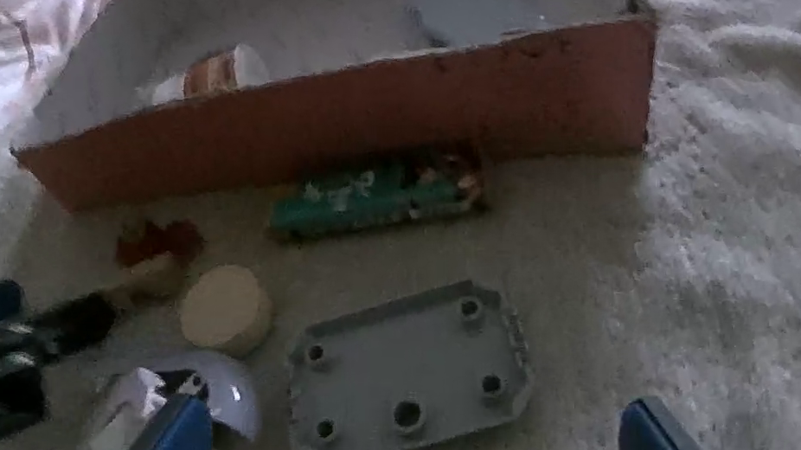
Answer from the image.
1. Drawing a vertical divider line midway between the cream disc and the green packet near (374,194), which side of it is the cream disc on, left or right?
left
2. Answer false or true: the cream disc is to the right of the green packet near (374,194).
false
